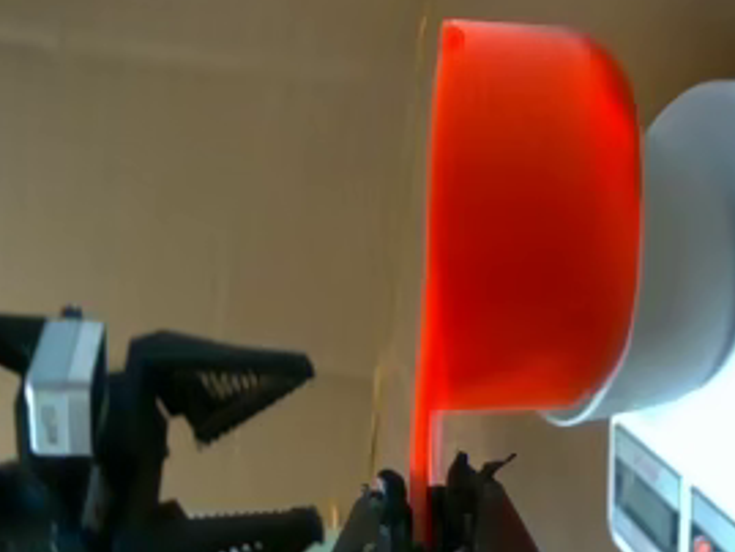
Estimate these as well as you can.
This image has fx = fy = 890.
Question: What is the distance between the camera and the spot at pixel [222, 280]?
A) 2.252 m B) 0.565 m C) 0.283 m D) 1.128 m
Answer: D

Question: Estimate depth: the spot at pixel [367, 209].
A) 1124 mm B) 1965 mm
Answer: A

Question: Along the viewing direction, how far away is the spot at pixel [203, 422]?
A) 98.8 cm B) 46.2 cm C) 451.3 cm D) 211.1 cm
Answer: B

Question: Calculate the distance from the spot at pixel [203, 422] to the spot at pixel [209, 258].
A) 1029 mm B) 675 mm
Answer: B

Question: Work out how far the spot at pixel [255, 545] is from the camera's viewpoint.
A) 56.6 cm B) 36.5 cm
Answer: B

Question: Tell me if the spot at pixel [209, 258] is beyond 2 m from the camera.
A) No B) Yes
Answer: A

